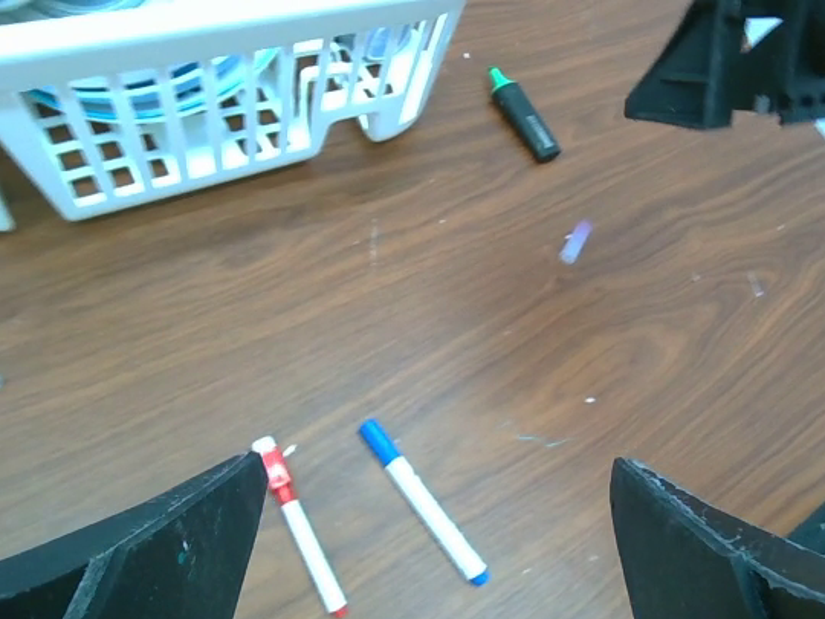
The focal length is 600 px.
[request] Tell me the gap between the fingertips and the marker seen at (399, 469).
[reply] 231 mm from the fingertips.
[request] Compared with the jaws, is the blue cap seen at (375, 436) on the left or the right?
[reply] The answer is left.
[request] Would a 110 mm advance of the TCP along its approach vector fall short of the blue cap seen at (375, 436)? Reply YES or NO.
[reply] YES
